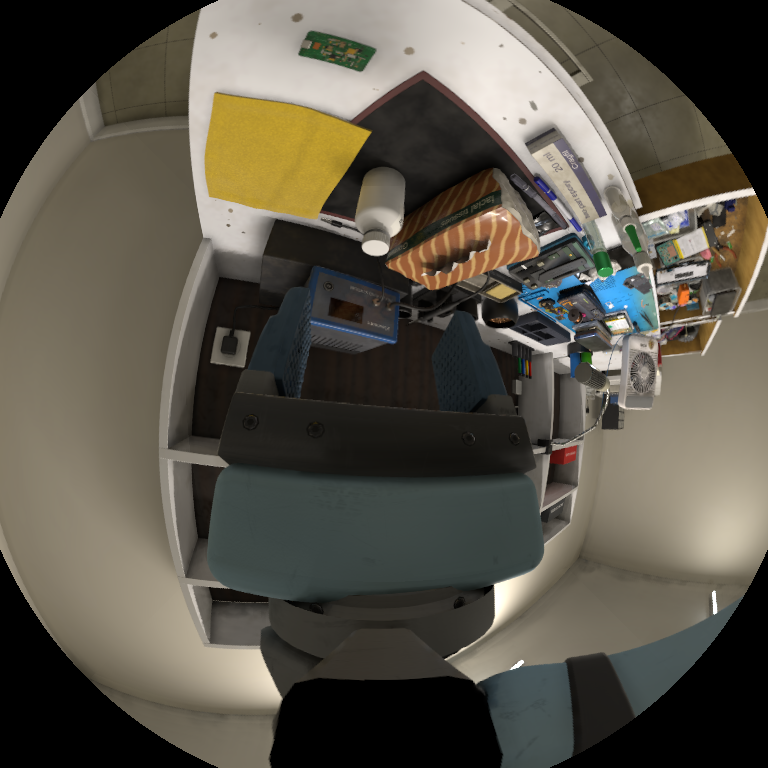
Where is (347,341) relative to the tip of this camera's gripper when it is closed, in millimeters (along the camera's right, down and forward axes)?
(-60, -43, 299)

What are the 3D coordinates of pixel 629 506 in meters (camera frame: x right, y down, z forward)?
(2.448, 1.222, 1.431)

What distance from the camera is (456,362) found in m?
0.114

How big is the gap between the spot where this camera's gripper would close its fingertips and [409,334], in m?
0.619

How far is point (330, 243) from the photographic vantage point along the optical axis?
0.354 m

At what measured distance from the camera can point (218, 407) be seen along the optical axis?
0.478m

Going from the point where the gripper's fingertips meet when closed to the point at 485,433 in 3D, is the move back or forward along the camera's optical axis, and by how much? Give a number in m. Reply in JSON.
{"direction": "back", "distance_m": 0.056}

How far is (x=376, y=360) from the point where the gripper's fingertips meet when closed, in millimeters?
547

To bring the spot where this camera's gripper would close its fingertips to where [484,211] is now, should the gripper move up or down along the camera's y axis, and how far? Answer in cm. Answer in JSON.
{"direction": "up", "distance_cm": 14.4}

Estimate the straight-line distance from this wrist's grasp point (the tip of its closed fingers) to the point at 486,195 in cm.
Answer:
20.9

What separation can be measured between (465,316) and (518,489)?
83mm

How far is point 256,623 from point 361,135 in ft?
3.047

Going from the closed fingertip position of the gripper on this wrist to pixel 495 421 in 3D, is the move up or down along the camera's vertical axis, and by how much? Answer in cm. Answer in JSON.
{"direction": "down", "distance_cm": 4.2}

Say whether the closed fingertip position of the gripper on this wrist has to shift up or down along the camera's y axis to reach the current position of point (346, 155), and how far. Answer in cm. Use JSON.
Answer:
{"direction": "up", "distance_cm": 22.5}

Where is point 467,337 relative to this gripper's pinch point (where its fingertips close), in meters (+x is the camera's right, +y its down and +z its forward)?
(0.040, 0.009, -0.020)

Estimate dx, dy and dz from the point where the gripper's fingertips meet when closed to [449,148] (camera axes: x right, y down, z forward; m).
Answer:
(0.073, -0.223, 0.052)

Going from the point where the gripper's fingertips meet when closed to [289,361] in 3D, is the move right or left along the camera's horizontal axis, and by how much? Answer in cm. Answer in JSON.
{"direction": "left", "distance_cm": 3.1}

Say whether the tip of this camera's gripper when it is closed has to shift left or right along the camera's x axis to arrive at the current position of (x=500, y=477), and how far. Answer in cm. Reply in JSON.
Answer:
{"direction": "right", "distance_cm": 3.7}

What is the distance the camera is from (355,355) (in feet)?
2.118

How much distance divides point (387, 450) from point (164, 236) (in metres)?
0.809
